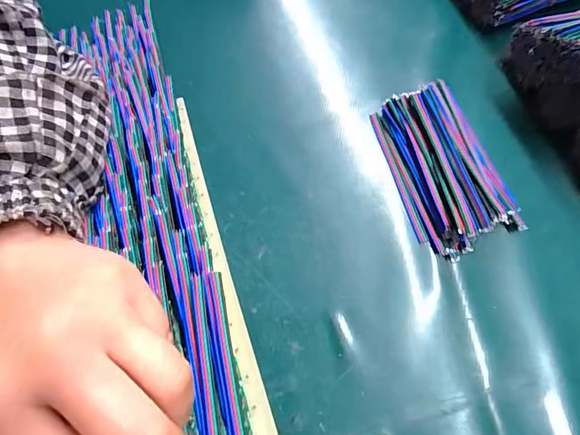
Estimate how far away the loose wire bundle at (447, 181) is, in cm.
26.1
